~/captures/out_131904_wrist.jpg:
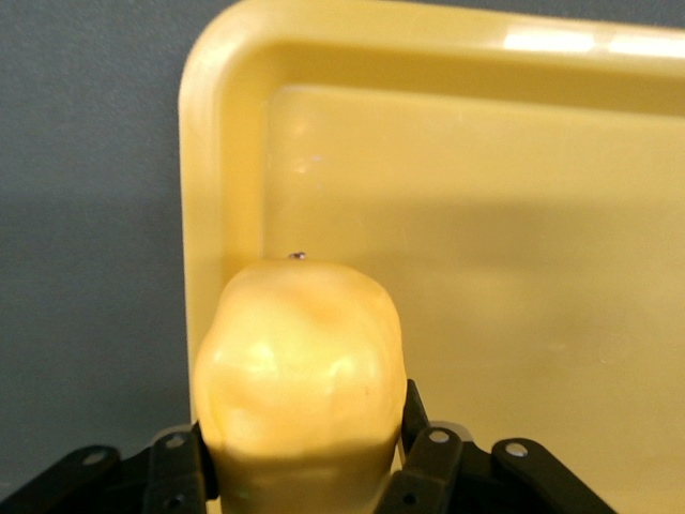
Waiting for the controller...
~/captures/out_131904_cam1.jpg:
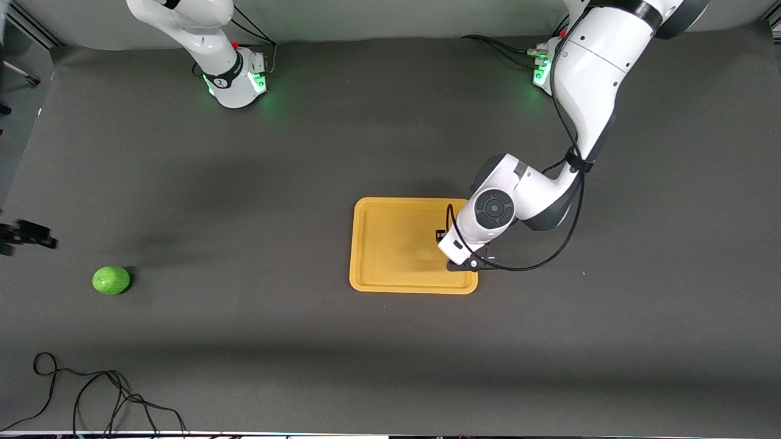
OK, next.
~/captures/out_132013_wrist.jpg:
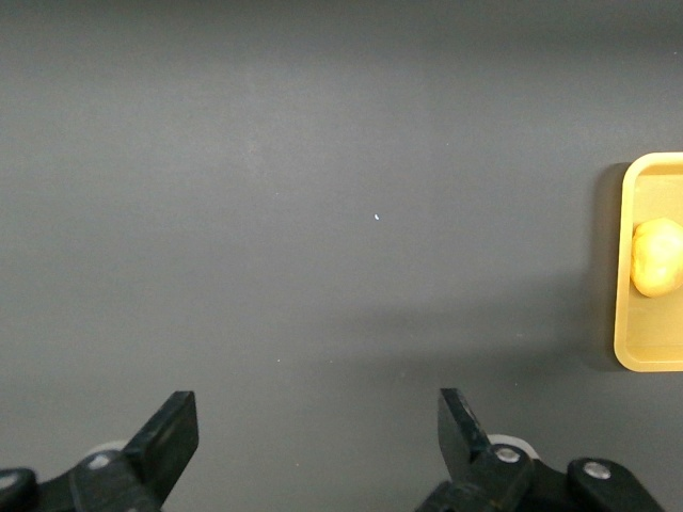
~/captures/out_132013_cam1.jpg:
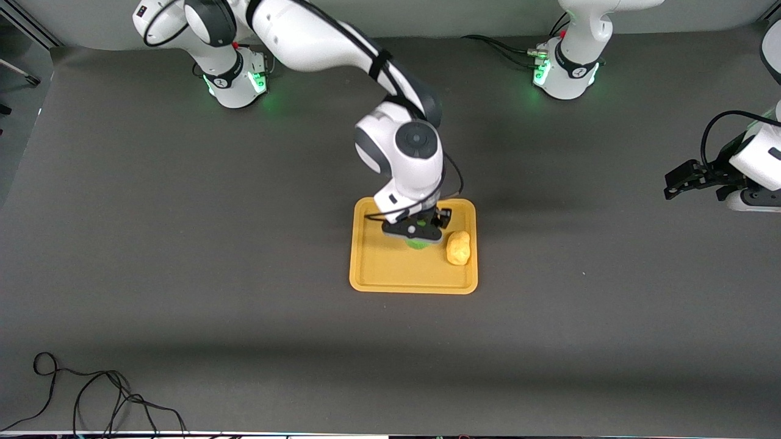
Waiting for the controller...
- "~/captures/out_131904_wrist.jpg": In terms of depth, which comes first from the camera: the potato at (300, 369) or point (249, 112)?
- the potato at (300, 369)
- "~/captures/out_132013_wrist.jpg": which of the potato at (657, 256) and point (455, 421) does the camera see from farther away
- the potato at (657, 256)
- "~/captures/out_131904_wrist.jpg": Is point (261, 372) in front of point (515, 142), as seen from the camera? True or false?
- true
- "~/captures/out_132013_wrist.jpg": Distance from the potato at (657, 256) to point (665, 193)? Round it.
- 4 in
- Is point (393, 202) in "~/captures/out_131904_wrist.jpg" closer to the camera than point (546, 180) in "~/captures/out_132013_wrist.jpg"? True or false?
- true
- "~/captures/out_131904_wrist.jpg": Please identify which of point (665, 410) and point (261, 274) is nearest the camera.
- point (261, 274)
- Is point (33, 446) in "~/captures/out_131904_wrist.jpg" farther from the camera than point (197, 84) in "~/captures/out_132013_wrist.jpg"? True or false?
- false
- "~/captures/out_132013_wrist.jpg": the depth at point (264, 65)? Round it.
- 19 in
